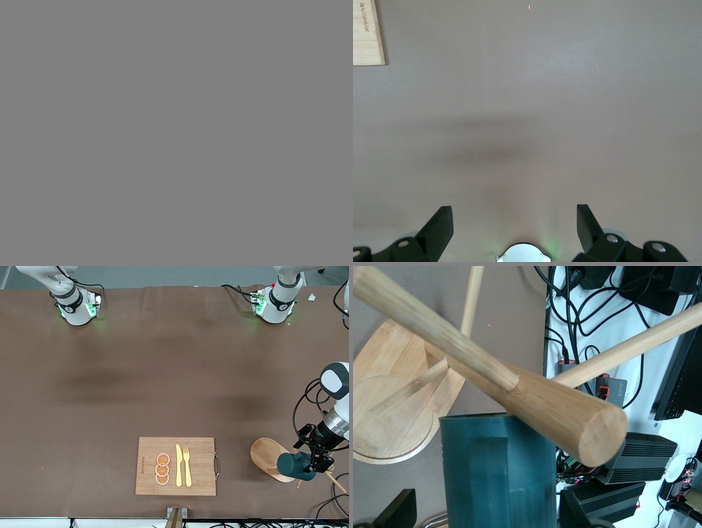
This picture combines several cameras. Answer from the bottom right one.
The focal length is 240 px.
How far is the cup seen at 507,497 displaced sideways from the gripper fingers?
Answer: 1.3 cm to the right
